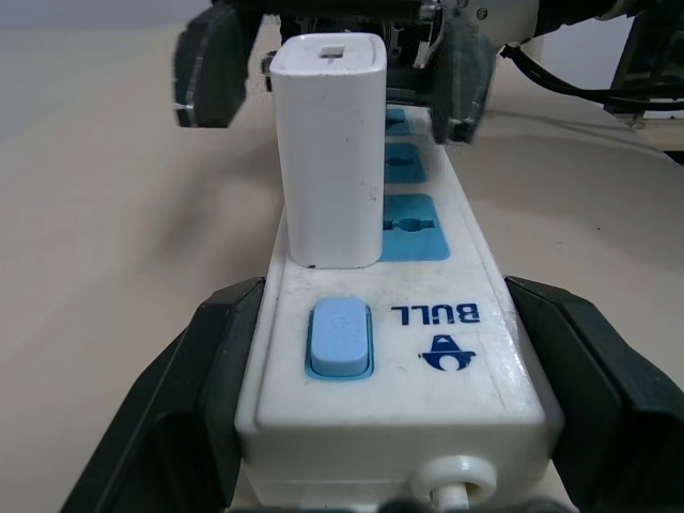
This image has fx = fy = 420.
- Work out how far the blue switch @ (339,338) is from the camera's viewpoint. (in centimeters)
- 7.7 cm.
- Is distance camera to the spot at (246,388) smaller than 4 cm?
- No.
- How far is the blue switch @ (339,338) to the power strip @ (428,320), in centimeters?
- 1.9 cm.
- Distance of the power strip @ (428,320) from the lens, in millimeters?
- 84 mm.
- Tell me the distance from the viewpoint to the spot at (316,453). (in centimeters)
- 7.2 cm.
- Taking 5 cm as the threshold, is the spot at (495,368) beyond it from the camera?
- Yes.
